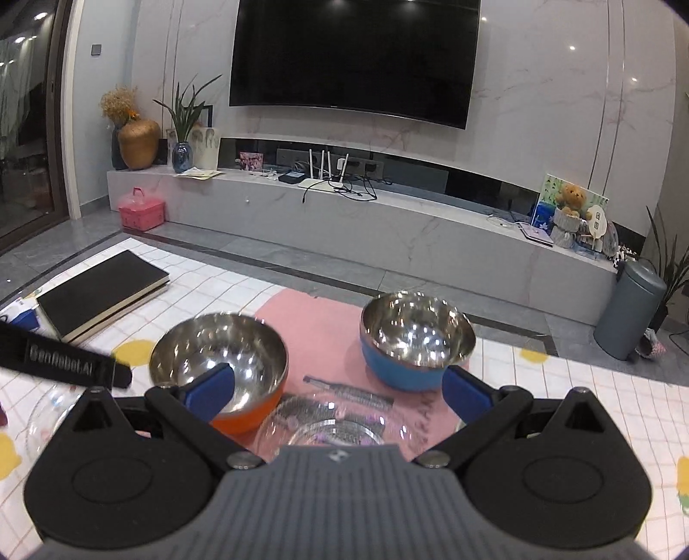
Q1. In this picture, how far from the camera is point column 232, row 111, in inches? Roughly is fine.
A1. 62

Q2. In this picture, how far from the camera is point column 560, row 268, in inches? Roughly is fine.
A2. 47

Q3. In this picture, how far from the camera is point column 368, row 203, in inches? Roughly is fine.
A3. 54

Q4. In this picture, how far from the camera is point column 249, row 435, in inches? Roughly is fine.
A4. 11

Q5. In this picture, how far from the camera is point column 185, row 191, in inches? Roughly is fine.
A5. 64

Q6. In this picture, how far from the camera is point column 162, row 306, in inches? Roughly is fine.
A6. 17

